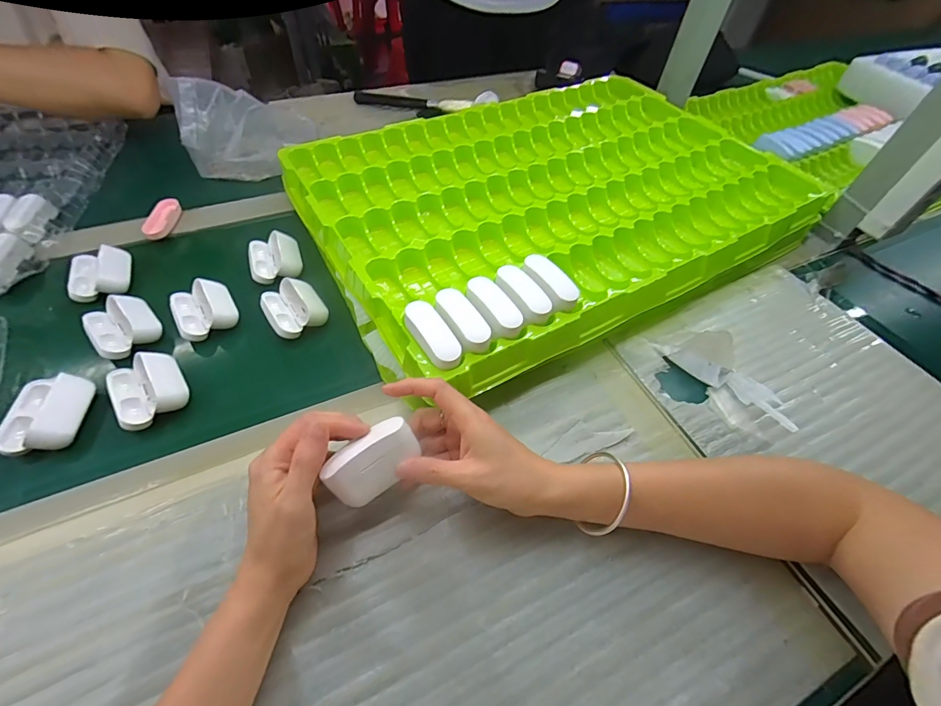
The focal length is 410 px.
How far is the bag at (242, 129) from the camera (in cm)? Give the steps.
Edges: (165, 84), (319, 133)
True size: about 22.0 cm
Size in the image = sqrt((319 - 165)^2 + (133 - 84)^2) = 162 px
Distance from the camera = focal length * true size / size in the image = 410 * 22.0 / 162 = 55.7 cm
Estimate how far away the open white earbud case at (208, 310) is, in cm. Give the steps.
Edges: (174, 321), (231, 296)
True size: about 6.3 cm
Size in the image = sqrt((231 - 174)^2 + (321 - 296)^2) = 62 px
Distance from the camera = focal length * true size / size in the image = 410 * 6.3 / 62 = 41.7 cm
